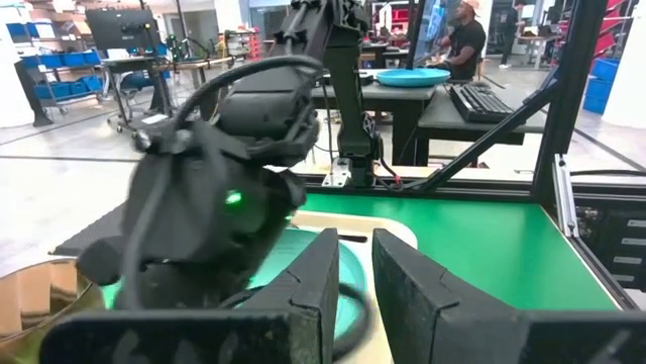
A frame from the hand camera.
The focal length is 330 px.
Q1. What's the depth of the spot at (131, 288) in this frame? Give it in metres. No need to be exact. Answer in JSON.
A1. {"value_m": 0.18}

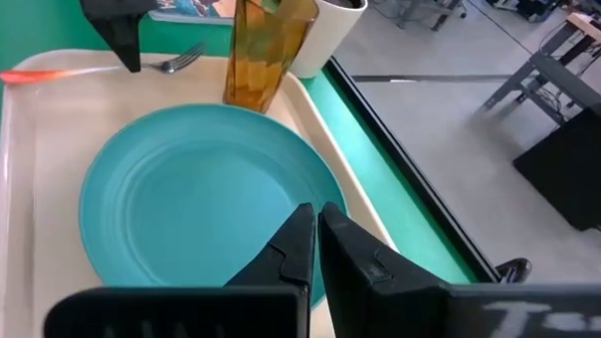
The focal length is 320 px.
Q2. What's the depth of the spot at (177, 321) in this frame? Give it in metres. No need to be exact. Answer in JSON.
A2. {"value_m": 0.03}

